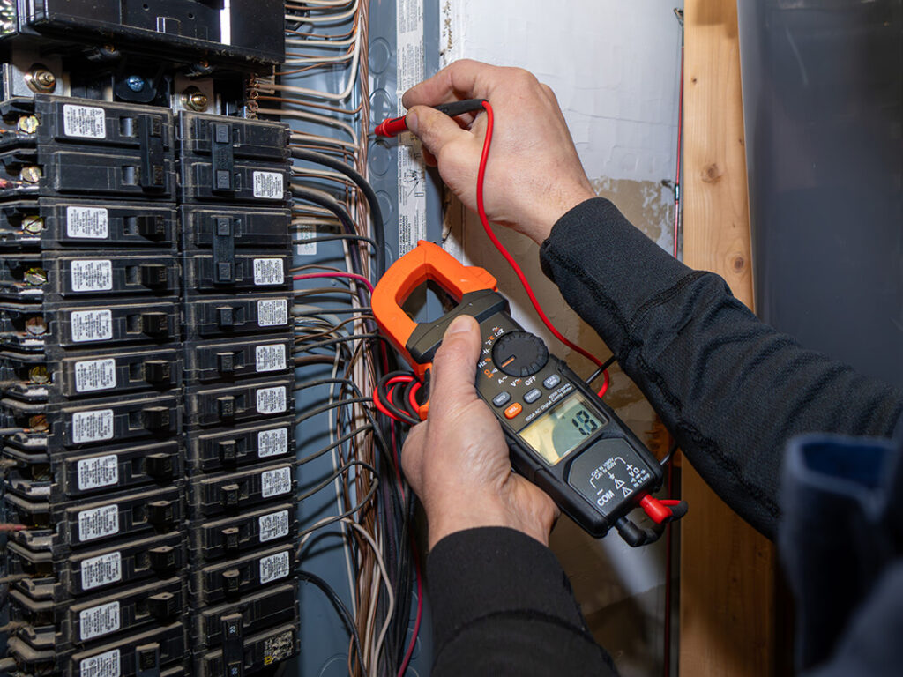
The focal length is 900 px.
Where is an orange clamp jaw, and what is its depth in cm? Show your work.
Location: (409, 279)
Edge pixels: (384, 334), (474, 265)
Size in the image = sqrt((474 - 384)^2 + (334 - 265)^2) = 113 px
True size: about 6.1 cm
Depth = focal length * true size / size in the image = 900 * 6.1 / 113 = 48.6 cm
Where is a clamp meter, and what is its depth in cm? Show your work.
Location: (529, 398)
Edge pixels: (397, 263), (660, 531)
Size in the image = sqrt((660 - 397)^2 + (531 - 263)^2) = 375 px
True size: about 18.7 cm
Depth = focal length * true size / size in the image = 900 * 18.7 / 375 = 44.9 cm
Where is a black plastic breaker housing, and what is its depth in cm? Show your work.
Location: (98, 567)
Edge pixels: (12, 574), (186, 554)
Size in the image = sqrt((186 - 12)^2 + (574 - 554)^2) = 175 px
True size: about 8.2 cm
Depth = focal length * true size / size in the image = 900 * 8.2 / 175 = 42.2 cm
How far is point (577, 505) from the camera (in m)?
0.427
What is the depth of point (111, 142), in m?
0.415
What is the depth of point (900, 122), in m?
0.394
